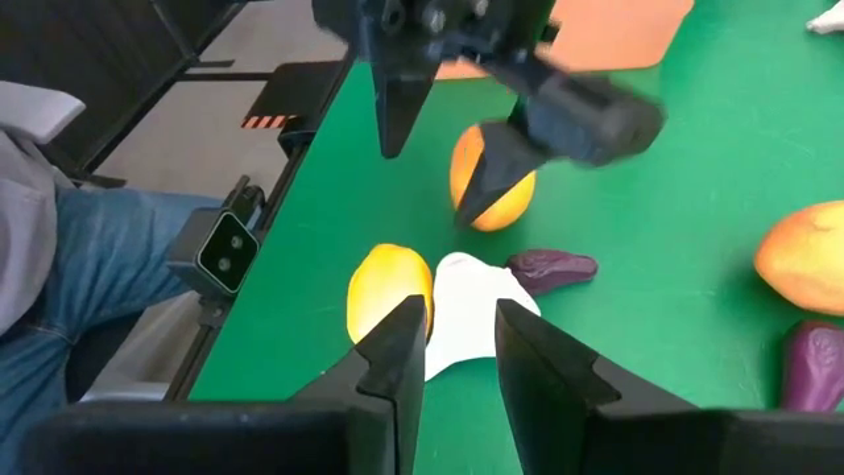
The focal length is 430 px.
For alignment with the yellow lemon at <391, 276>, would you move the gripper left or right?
Left

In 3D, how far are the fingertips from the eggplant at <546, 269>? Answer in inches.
About 5.9 inches

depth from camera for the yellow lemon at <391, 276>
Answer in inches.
About 8.8 inches

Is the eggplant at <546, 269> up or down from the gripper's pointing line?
Down

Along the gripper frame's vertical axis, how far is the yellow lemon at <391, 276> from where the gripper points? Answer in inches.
1.6 inches down

